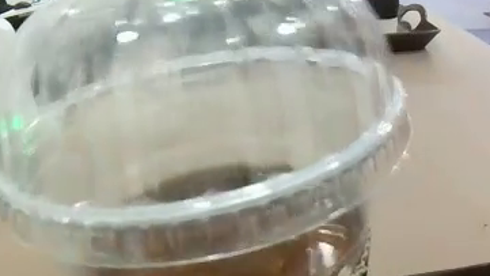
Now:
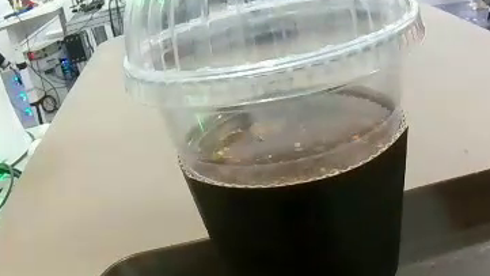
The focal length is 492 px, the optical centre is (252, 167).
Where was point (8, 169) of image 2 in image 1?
hidden
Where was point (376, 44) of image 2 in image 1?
[295, 189]
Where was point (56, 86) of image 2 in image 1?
hidden
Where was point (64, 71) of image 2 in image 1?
hidden
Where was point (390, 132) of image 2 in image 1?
out of view
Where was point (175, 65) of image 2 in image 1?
[23, 181]
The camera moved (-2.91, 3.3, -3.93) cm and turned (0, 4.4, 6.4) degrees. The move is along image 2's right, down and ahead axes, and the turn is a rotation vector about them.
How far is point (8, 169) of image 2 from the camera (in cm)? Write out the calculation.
Match in image 1: hidden, so can't triangulate
Depth by eye ≈ 77.7 cm
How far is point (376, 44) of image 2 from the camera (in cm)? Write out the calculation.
Match in image 1: (295, 189)
Lens distortion: too large to triangulate
Depth by eye ≈ 11.5 cm
